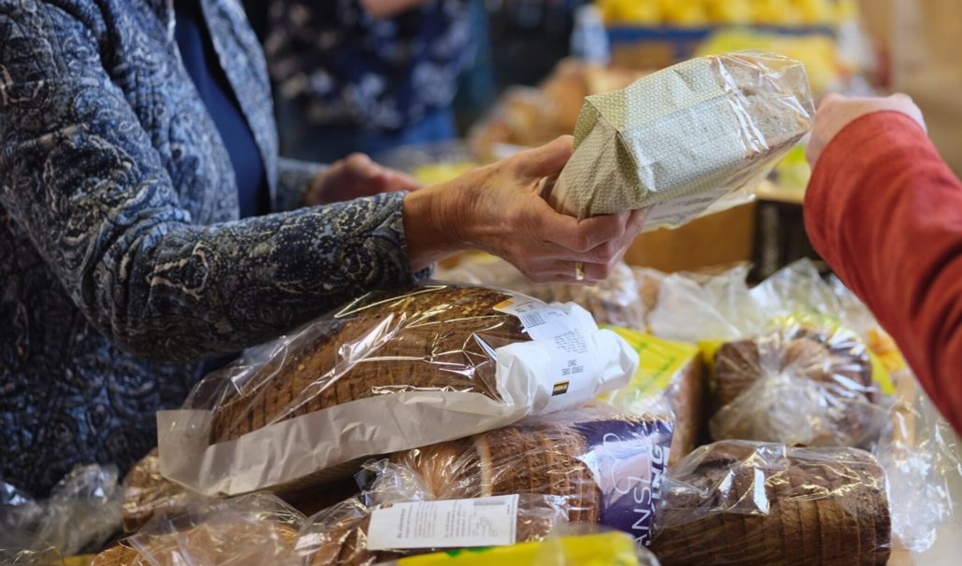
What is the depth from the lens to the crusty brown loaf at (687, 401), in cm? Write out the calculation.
Opposite edges: (697, 350), (670, 466)
Physical size across the line of sight ≈ 14.1 cm
Apparent size = √((697 − 670)² + (466 − 350)²) = 119 px
Focal length ≈ 970 px
Depth = focal length × physical size ÷ apparent size = 970 × 14.1 ÷ 119 = 114.9 cm
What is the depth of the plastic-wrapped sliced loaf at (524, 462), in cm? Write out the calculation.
Opposite edges: (367, 466), (655, 509)
Physical size across the line of sight ≈ 25.7 cm
Apparent size = √((655 − 367)² + (509 − 466)²) = 291 px
Depth = focal length × physical size ÷ apparent size = 970 × 25.7 ÷ 291 = 85.7 cm
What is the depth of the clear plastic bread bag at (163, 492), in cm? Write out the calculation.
Opposite edges: (124, 530), (180, 485)
Physical size across the line of sight ≈ 7.7 cm
Apparent size = √((180 − 124)² + (530 − 485)²) = 72 px
Depth = focal length × physical size ÷ apparent size = 970 × 7.7 ÷ 72 = 103.7 cm
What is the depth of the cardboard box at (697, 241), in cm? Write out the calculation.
Opposite edges: (624, 260), (754, 223)
Physical size across the line of sight ≈ 26.2 cm
Apparent size = √((754 − 624)² + (260 − 223)²) = 135 px
Depth = focal length × physical size ÷ apparent size = 970 × 26.2 ÷ 135 = 188.3 cm
